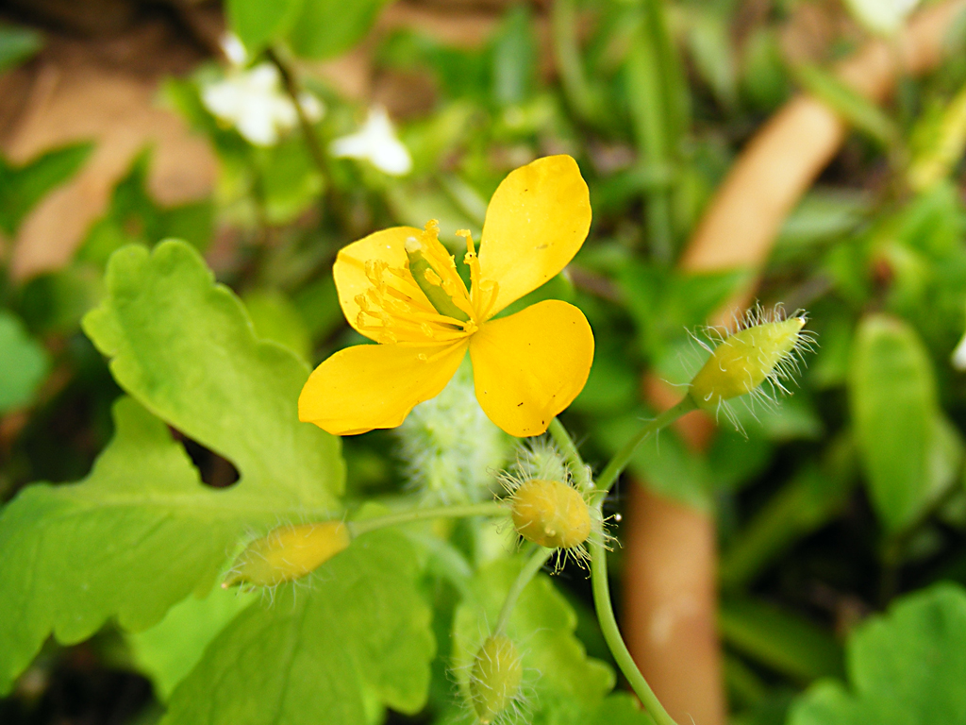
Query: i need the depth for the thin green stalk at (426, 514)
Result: approximately 6.3 cm
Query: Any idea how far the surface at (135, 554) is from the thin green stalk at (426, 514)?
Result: approximately 2.2 cm
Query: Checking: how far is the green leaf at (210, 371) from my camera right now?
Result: approximately 7.4 cm
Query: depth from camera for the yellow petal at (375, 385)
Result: approximately 6.5 cm
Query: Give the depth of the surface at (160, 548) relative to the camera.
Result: approximately 7.0 cm
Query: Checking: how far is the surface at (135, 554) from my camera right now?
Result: approximately 6.9 cm
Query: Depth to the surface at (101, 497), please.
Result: approximately 7.3 cm
